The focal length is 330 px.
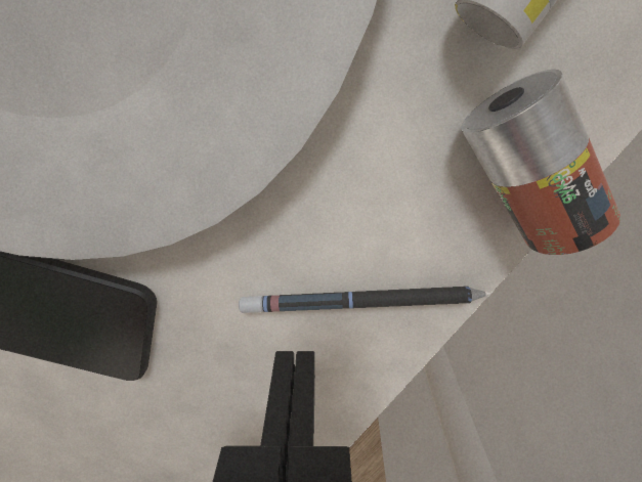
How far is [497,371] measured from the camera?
46.2cm

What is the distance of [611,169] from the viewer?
1.410ft

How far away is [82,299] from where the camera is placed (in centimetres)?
17.3

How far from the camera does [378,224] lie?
0.156 m

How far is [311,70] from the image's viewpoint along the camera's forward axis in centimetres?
11.0

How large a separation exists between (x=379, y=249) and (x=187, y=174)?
0.305 ft

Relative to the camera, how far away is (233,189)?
0.128 m

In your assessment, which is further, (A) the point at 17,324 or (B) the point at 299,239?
(A) the point at 17,324

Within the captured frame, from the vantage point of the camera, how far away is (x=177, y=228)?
5.37 inches

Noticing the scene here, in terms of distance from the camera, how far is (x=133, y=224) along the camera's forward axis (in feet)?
0.456

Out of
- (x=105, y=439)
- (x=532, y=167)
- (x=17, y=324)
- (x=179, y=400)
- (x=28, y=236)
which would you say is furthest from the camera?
(x=105, y=439)

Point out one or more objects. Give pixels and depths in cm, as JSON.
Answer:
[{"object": "phone", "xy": [73, 315], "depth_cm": 17.8}, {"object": "pen", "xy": [360, 299], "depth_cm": 16.7}, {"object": "battery", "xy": [543, 165], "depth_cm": 10.8}]

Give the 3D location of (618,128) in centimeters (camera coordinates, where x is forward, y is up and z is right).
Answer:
(13.2, 4.6, 12.1)

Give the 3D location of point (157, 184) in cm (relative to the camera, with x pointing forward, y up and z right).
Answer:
(13.5, 2.3, -6.7)

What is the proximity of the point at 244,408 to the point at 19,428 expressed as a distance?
0.565 feet

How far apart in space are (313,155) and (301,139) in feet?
0.081

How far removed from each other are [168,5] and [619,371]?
18.31 inches

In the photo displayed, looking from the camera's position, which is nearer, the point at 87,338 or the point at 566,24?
the point at 566,24
